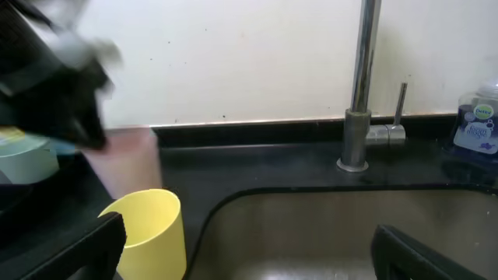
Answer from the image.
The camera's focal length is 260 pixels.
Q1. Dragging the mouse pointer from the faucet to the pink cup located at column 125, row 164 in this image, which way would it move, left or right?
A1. Left

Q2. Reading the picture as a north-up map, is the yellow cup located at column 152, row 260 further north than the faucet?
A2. No

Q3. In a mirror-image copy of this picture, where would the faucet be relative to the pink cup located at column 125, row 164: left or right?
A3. Left

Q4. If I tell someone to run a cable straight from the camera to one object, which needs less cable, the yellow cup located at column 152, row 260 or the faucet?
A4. The yellow cup

